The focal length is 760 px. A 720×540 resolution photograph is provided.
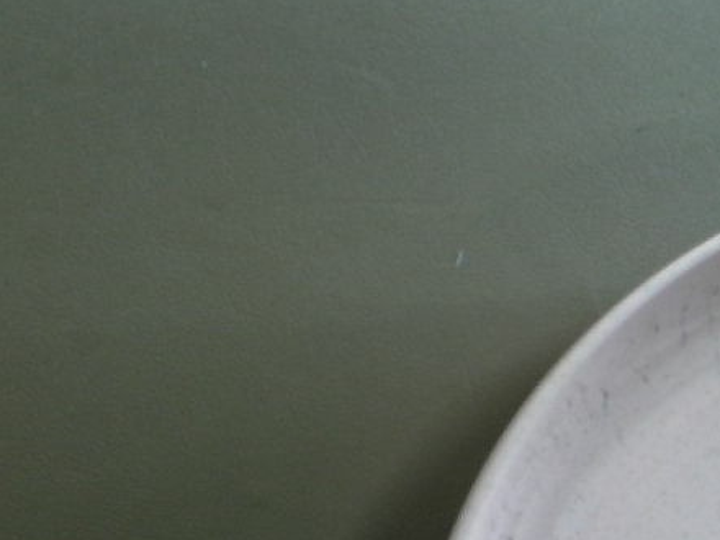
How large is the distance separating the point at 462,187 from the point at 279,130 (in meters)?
0.041

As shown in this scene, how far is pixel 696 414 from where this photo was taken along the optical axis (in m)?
0.166

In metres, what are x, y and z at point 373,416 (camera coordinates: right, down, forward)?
(0.003, 0.031, 0.162)

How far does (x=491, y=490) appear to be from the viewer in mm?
157

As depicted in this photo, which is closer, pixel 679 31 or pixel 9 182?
pixel 9 182

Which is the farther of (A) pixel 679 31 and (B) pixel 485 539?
(A) pixel 679 31

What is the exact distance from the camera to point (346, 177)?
0.535 ft

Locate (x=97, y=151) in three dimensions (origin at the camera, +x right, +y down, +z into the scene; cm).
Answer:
(-5.3, -2.4, 15.4)

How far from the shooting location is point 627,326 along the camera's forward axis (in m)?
0.162

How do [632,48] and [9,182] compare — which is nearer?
[9,182]

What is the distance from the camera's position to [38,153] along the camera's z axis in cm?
15.2

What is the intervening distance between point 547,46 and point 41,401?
0.132m

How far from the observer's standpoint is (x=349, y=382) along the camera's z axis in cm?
16.1

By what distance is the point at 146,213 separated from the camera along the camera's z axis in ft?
0.511

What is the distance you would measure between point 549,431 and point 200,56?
10.7cm

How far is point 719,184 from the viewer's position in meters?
0.179

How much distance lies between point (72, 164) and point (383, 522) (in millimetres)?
98

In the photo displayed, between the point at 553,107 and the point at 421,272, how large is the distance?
0.048 meters

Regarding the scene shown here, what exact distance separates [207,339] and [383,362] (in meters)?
0.038

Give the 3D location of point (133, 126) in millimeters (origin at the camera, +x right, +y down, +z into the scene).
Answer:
(-46, -29, 156)

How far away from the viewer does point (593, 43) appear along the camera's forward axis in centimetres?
17.4
